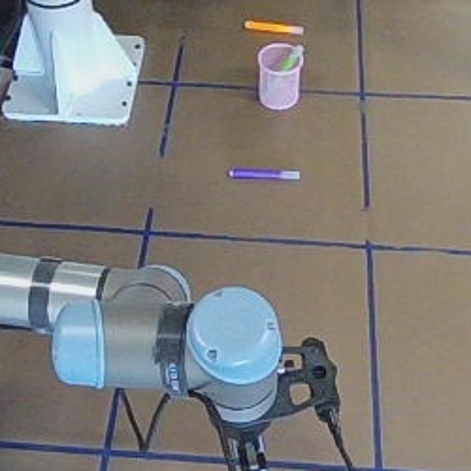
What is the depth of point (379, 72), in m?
1.506
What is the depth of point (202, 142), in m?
1.388
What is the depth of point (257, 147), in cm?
138.2
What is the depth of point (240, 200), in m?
1.298
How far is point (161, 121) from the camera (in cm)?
141.6
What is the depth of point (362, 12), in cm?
162.8
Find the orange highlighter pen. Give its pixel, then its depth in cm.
(259, 25), 158.7 cm
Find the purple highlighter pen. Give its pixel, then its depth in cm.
(270, 174), 133.0 cm
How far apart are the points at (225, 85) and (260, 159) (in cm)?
22.3
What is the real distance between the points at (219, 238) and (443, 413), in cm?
48.0
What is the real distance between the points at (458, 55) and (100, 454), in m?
1.139
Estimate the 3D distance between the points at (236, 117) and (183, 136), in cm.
12.0
